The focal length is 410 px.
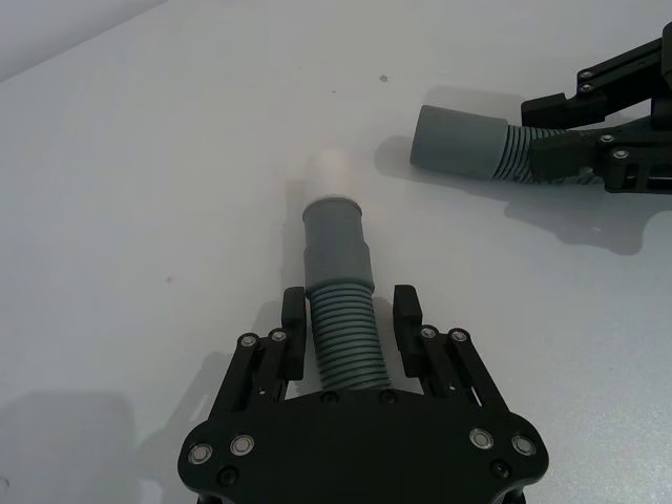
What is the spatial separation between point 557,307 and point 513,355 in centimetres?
2.9

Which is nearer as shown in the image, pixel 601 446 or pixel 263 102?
pixel 601 446

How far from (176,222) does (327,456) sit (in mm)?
123

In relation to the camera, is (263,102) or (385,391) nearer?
(385,391)

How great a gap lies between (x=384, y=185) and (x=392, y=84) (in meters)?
0.07

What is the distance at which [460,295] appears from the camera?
0.16 meters

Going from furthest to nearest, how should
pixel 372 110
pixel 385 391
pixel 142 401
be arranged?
pixel 372 110 → pixel 142 401 → pixel 385 391

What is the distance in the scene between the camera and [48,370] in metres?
0.14

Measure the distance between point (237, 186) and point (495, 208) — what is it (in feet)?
0.37

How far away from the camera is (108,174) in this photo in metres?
0.19

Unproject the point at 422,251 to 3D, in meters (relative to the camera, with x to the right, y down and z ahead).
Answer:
(0.035, -0.001, 0.164)

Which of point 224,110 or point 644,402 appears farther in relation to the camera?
point 224,110

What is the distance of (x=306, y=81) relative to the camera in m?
0.21

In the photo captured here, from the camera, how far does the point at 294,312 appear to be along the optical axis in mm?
139

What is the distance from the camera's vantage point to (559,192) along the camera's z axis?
18.6 centimetres

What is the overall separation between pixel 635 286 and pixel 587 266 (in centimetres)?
2.0

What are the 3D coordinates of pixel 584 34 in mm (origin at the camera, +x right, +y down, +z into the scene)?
(150, -133, 247)

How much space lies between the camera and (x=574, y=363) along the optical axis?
0.15 metres

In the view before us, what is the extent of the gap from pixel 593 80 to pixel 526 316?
99 mm

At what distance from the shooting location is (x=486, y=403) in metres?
0.10

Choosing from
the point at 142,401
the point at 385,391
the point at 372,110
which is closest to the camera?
the point at 385,391

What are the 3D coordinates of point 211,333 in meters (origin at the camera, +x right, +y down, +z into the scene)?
(-0.045, 0.029, 0.150)

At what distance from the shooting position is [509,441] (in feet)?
0.29
